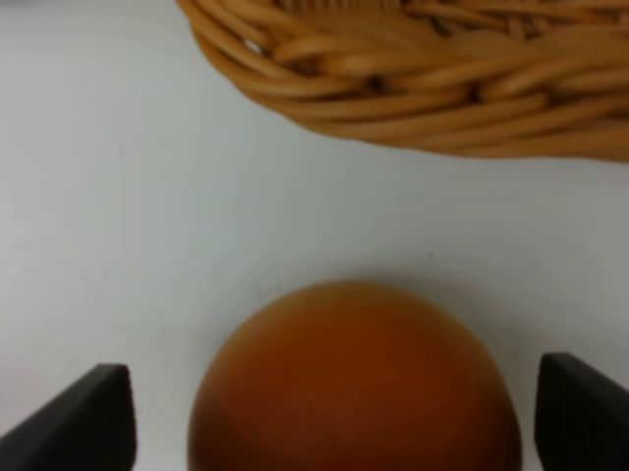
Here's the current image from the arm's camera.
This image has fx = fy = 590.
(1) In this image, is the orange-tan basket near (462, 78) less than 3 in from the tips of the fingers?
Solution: yes
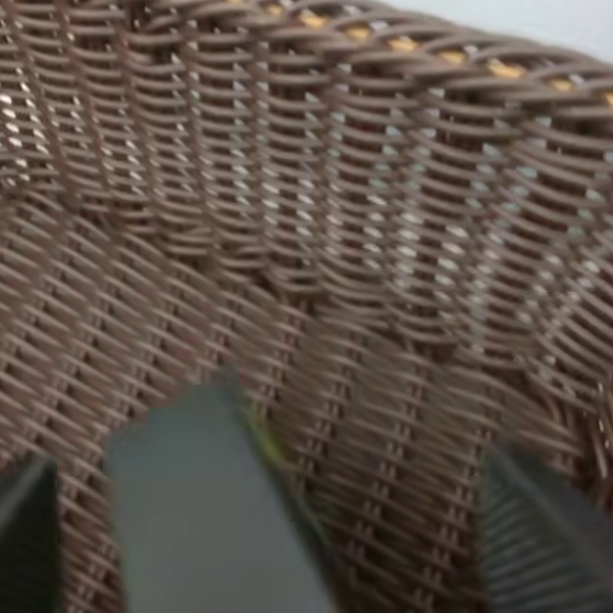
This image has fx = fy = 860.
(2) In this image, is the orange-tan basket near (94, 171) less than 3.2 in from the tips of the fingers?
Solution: no
